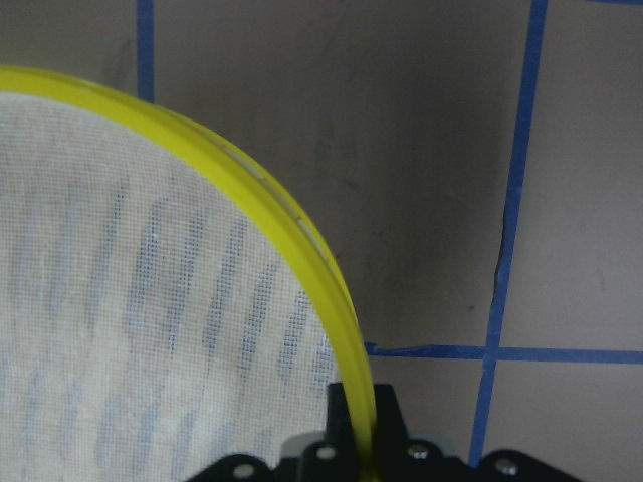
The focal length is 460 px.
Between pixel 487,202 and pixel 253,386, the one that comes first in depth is pixel 253,386.
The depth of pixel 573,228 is 311 millimeters.
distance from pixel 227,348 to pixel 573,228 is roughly 253 millimeters
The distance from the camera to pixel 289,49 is 279 millimeters.
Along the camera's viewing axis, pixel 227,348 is 163 millimeters out.
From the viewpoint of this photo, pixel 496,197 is 304 millimeters away.
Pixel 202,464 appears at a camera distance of 165 millimeters.
